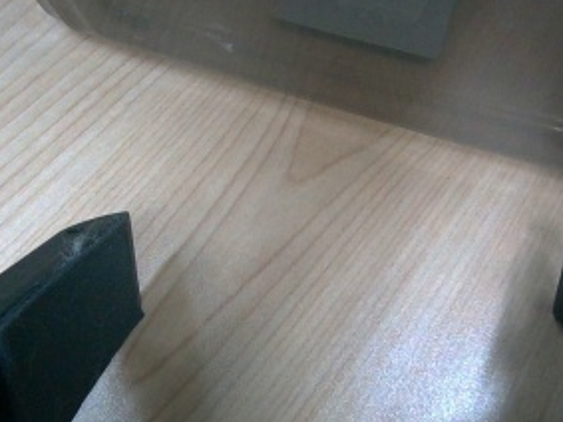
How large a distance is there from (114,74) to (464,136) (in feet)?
0.329

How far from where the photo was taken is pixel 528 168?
0.355 ft

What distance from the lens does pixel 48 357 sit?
61 mm

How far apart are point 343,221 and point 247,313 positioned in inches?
1.23

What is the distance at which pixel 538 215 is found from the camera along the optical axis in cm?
10.2

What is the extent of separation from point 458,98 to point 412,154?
0.93 inches

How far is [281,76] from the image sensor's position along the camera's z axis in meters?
0.125

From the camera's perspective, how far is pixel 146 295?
99mm

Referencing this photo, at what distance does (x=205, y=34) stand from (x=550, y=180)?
4.18 inches

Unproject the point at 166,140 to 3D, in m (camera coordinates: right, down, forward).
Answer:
(-0.030, -0.019, 0.117)

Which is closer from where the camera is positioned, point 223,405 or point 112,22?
point 223,405

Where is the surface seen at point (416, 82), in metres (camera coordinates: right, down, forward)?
(0.038, -0.036, 0.120)

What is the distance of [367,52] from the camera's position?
127 millimetres

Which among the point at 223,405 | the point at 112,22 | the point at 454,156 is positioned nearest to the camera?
the point at 223,405

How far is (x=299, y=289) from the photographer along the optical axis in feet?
0.319

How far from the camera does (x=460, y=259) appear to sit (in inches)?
3.87

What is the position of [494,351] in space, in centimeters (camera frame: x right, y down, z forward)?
(4.6, 3.0, 8.9)

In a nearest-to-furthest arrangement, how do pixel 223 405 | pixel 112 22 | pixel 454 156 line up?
pixel 223 405 < pixel 454 156 < pixel 112 22

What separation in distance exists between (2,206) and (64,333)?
0.062m

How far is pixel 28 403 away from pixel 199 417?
37mm

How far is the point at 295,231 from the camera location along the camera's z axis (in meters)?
0.103

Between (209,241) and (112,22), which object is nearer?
(209,241)
